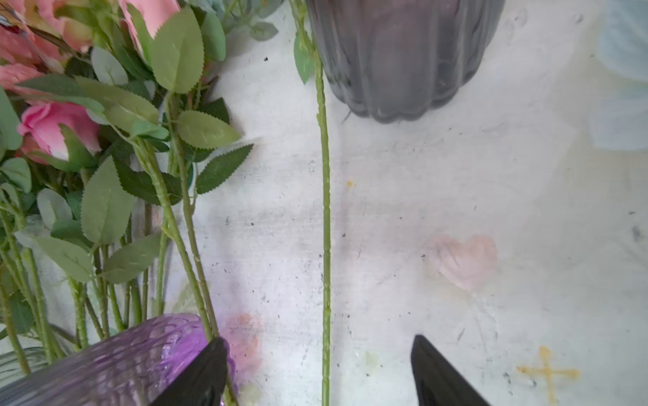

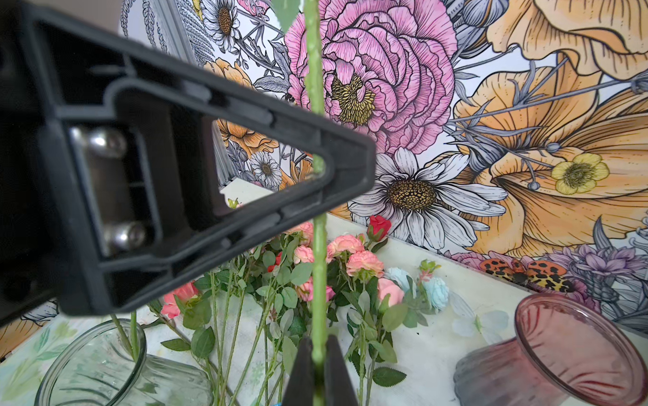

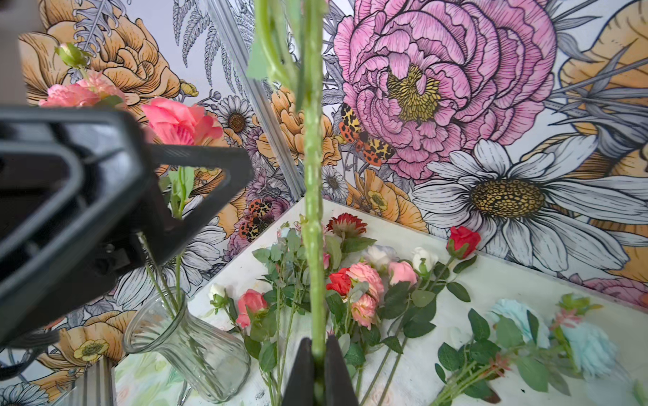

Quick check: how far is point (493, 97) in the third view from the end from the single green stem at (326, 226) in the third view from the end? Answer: around 138 millimeters
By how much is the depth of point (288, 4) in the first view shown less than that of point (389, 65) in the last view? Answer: 199 millimeters
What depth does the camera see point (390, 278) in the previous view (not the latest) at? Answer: around 475 millimeters
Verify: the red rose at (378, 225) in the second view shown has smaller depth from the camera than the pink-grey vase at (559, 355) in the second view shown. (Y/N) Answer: N
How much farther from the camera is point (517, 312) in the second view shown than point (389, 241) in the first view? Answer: 94 millimeters
